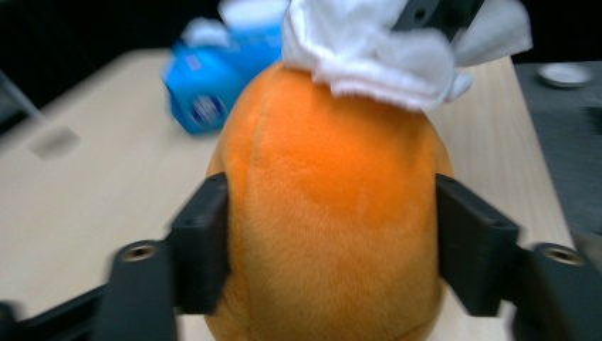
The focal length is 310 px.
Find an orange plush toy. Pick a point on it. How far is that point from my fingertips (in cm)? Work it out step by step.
Where the fingertips would meet: pixel (327, 191), depth ≈ 11.4 cm
Orange plush toy: pixel (331, 158), depth ≈ 7.7 cm
Ahead = object depth − fingertip depth = 7.7 − 11.4 = -3.7 cm
Right of the fingertips ≈ -0.2 cm
Down from the fingertips ≈ -1.1 cm
Distance = √(ahead² + right² + down²) = √((-3.7)² + (-0.2)² + (-1.1)²) = 3.9 cm
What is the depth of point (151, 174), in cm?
30.5
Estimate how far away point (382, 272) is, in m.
0.074
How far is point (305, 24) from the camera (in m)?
0.079
